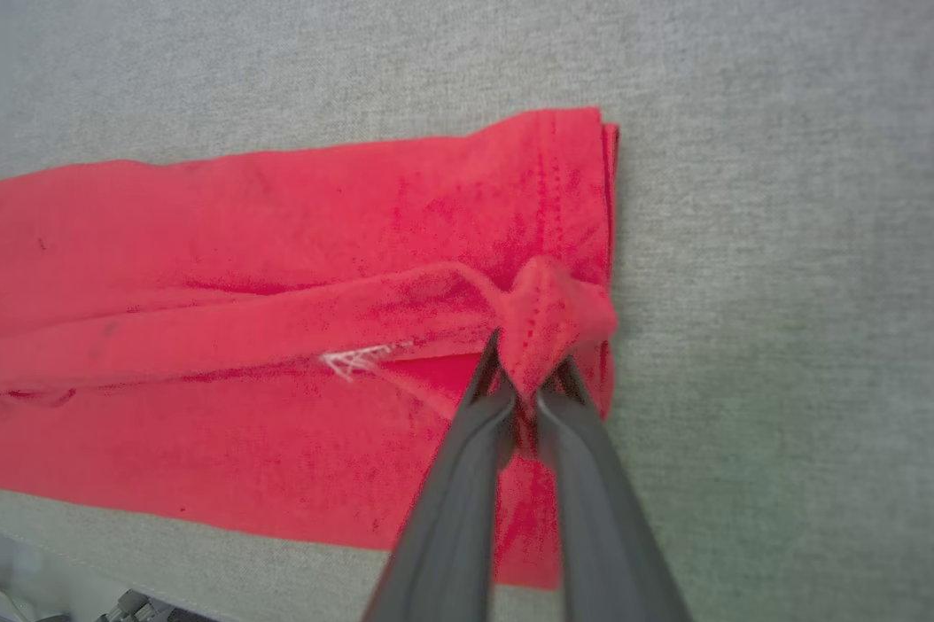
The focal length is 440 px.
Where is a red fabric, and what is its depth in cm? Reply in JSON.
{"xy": [166, 284], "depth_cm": 15.7}
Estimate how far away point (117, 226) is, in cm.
16.6
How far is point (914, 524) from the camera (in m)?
0.097
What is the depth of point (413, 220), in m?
0.131
